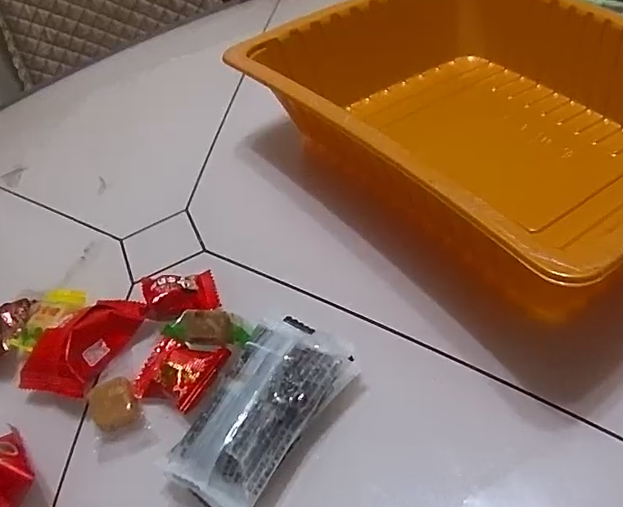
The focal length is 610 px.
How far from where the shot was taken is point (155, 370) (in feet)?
0.895

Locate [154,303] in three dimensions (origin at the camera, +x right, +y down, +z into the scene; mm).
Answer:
(-77, 23, 293)

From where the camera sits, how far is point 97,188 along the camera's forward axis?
1.391 ft

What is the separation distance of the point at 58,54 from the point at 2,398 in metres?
1.007

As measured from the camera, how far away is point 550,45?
0.385 m

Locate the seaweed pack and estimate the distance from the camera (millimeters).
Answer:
(263, 413), 232 millimeters

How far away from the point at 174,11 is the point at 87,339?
103.4 centimetres

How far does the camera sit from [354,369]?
26.7cm

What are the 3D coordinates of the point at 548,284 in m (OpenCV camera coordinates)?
(0.098, 0.010, 0.240)

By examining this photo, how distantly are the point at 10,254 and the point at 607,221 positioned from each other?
37.7cm

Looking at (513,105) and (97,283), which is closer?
(97,283)

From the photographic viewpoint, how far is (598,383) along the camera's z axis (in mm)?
237

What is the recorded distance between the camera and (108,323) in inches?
11.58

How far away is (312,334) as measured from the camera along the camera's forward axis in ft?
0.864

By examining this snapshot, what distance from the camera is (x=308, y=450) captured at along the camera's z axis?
0.796ft

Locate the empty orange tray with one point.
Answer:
(618,273)

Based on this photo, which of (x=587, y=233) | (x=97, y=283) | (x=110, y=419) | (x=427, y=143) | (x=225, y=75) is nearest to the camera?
(x=110, y=419)

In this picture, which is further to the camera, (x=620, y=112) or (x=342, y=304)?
(x=620, y=112)

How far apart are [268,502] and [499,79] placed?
1.092 ft
